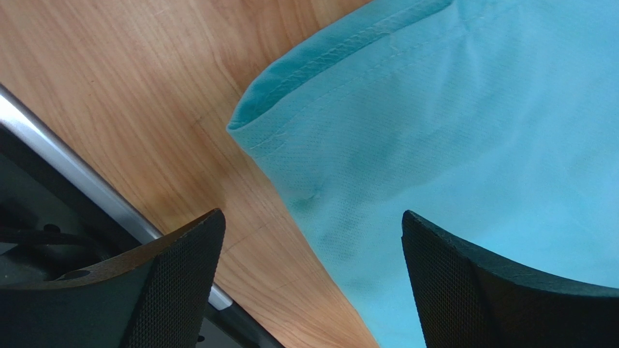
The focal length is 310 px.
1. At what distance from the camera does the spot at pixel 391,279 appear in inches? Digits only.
8.0
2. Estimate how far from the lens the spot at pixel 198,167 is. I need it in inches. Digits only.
5.7
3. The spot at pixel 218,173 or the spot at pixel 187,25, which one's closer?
spot at pixel 187,25
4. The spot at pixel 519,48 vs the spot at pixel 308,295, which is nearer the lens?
spot at pixel 519,48
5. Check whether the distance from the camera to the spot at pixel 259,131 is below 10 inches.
Yes.
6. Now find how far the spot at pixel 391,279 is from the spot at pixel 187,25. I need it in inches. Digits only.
7.1
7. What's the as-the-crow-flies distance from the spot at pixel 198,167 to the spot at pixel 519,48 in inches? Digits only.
6.1
